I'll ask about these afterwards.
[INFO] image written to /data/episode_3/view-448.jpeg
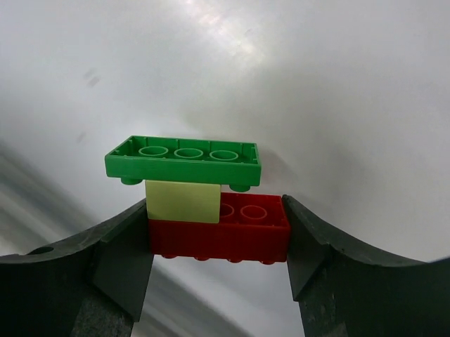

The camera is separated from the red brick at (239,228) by 12.0 centimeters.
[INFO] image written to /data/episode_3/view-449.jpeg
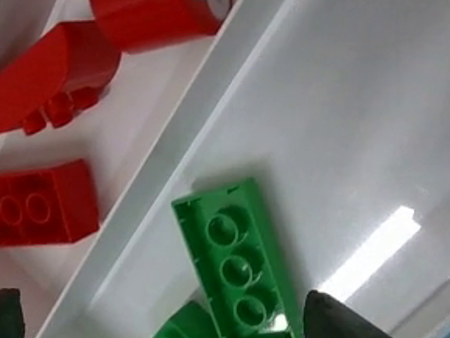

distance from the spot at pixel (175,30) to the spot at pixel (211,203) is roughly 6.5 centimeters
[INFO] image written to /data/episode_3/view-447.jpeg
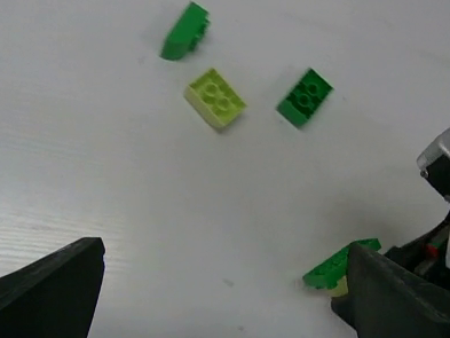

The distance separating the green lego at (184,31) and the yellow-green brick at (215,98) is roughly 6.3 centimeters.
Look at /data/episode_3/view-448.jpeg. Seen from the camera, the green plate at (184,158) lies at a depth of 11.4 centimeters.
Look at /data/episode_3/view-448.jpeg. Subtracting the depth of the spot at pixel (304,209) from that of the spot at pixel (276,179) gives 5.1 centimeters.
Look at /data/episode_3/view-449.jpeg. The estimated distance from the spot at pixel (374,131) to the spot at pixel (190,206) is 7.1 centimeters.
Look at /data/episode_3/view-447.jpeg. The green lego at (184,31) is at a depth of 39.7 centimeters.
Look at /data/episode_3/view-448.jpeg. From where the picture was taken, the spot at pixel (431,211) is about 16.9 centimeters away.
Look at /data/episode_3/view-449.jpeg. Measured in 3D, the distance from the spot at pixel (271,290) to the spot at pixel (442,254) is 6.0 centimeters.
